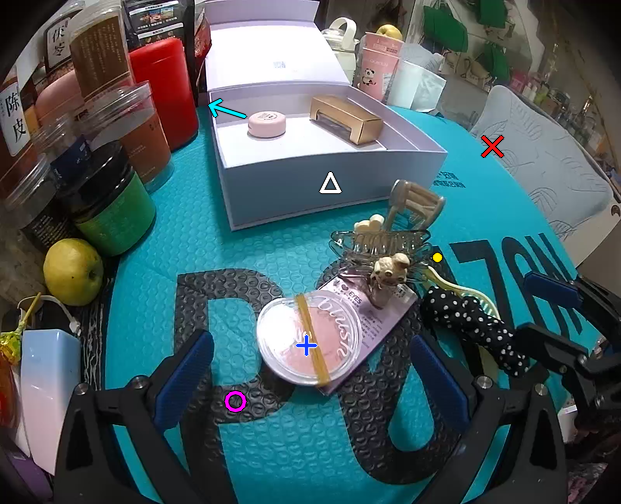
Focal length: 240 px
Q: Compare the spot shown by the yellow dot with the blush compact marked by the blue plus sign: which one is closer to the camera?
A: the blush compact marked by the blue plus sign
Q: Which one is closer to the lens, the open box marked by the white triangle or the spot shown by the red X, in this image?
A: the open box marked by the white triangle
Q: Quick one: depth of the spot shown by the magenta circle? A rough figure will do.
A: roughly 11 centimetres
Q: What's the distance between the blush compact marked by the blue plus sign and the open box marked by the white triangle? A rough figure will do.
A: roughly 13 centimetres
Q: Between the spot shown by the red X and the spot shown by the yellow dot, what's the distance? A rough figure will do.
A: roughly 53 centimetres
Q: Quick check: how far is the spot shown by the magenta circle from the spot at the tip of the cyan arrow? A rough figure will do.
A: roughly 28 centimetres
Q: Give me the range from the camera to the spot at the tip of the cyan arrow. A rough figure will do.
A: roughly 21 centimetres
